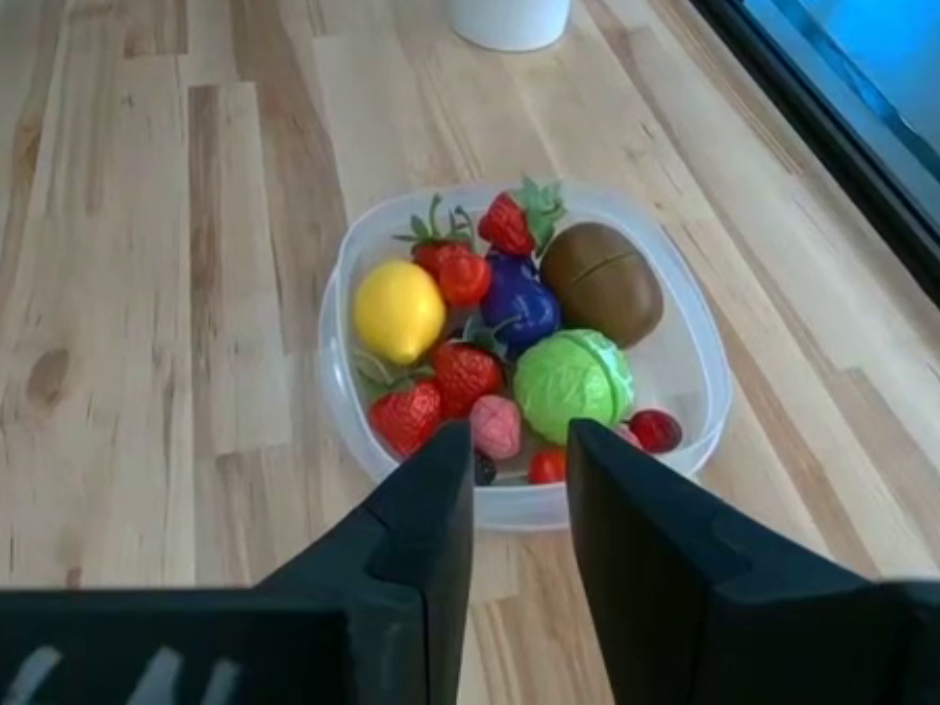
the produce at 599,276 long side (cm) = 6
